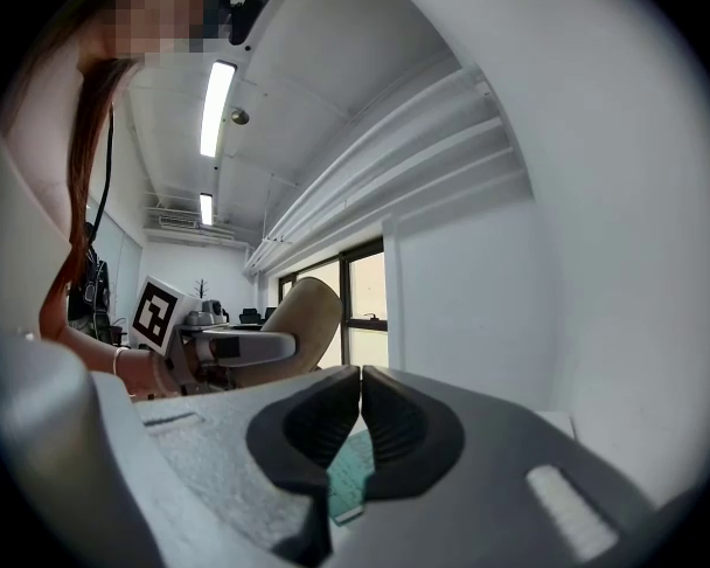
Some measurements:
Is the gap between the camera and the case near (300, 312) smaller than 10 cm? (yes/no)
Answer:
no
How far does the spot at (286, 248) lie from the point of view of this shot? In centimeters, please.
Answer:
280.3 cm
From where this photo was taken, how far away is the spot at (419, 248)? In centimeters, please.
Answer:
113.0 cm
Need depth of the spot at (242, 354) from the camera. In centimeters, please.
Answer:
14.5 cm
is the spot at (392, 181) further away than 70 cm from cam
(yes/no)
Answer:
yes
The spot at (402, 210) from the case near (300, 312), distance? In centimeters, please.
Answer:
127.1 cm
